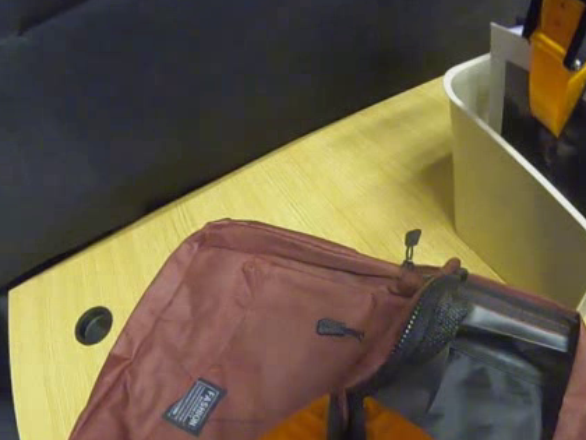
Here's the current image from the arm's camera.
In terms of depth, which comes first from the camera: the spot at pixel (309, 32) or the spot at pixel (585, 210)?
The spot at pixel (585, 210)
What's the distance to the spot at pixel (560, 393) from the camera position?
264 mm
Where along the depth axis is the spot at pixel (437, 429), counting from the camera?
278 mm
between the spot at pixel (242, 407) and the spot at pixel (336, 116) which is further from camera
The spot at pixel (336, 116)
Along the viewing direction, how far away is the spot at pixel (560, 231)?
276 mm
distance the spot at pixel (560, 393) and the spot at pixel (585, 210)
159 mm
